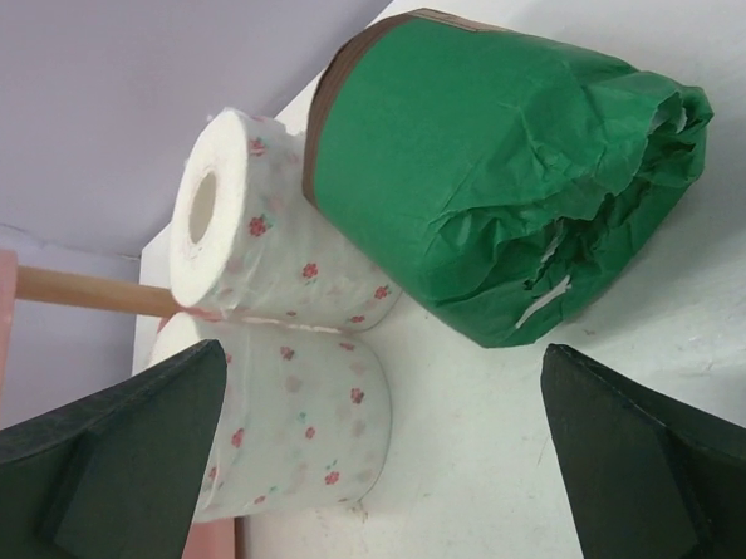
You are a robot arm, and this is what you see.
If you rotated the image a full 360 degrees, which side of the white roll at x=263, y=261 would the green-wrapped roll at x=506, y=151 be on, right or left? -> right
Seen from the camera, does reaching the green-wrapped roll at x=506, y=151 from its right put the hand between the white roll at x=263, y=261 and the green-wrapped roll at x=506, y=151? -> no
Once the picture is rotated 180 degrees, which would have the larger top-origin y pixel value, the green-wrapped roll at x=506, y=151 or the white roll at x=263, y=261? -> the green-wrapped roll
